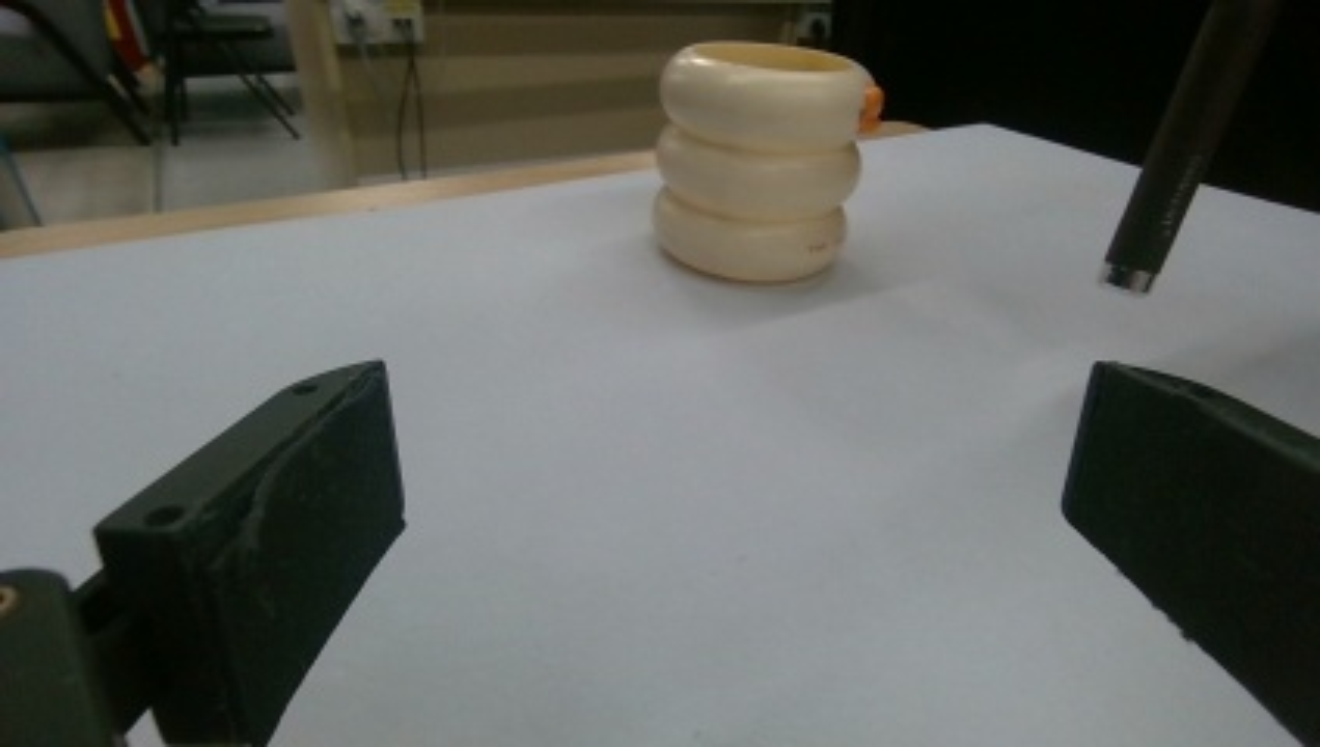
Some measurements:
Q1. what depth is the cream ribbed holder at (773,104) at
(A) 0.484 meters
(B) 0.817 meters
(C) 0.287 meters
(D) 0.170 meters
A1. C

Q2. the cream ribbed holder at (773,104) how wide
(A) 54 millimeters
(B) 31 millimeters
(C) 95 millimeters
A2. C

